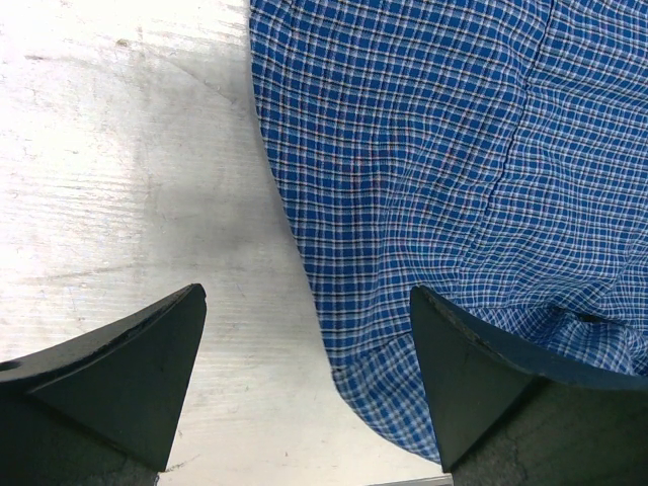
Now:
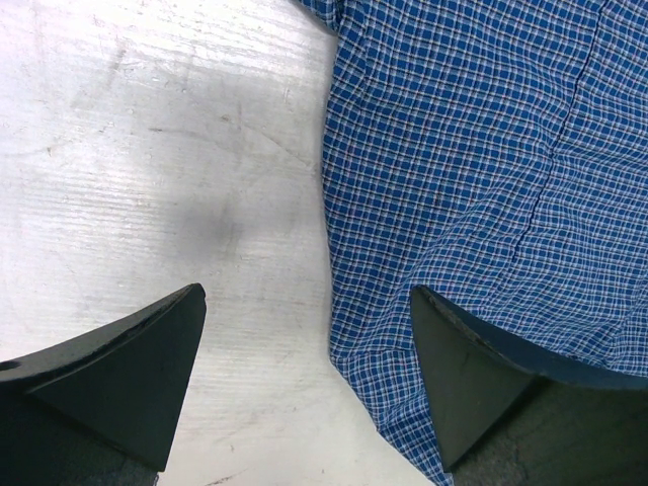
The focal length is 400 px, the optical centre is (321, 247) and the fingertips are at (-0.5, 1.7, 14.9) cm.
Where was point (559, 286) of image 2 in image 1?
[542, 241]
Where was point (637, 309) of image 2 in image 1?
[628, 266]
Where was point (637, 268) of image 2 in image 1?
[629, 220]
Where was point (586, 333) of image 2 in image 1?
[574, 289]
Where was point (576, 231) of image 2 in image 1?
[559, 177]
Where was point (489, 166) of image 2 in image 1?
[447, 97]
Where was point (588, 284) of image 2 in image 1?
[576, 238]
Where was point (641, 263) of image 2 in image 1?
[634, 214]
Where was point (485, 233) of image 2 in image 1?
[451, 181]
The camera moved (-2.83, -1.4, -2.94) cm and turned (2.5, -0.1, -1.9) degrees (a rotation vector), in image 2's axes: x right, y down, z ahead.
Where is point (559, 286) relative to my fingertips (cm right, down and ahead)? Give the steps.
Match in image 1: (542, 241)
Lens distortion: small
With the camera's turn undone = (542, 241) rotated by (-2.5, 0.1, 1.9) degrees = (543, 266)
Parallax in y = 266 - 286 = -20 px
Pixels from centre = 266 - 247 = 19 px
Depth = (focal length * move down - pixels from centre * move ahead) / parallax = (400 * (-1.4) - 19 * (-2.94)) / (-20) = (-560 - (-55.86)) / (-20) = -504.14 / (-20) = 25.2 cm
Right of the camera: about 15.2 cm
Down from the camera: about 2.5 cm
From the fingertips = (right, down, depth) - fingertips = (15.2, 2.5, 25.2) - (-0.5, 1.7, 14.9) = (15.7, 0.8, 10.3) cm
Would closing now pinch that exact spot? no
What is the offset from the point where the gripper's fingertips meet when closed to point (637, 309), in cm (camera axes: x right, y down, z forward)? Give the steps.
Match in image 1: (628, 266)
Lens distortion: small
With the camera's turn undone = (628, 266) rotated by (-2.5, 0.1, 1.9) degrees = (629, 294)
Parallax in y = 294 - 309 = -15 px
Pixels from centre = 294 - 247 = 47 px
Depth = (focal length * move down - pixels from centre * move ahead) / parallax = (400 * (-1.4) - 47 * (-2.94)) / (-15) = (-560 - (-138.18)) / (-15) = -421.82 / (-15) = 28.1 cm
Right of the camera: about 22.5 cm
Down from the camera: about 4.4 cm
From the fingertips = (right, down, depth) - fingertips = (22.5, 4.4, 28.1) - (-0.5, 1.7, 14.9) = (23.0, 2.7, 13.2) cm
Would closing now pinch that exact spot? no
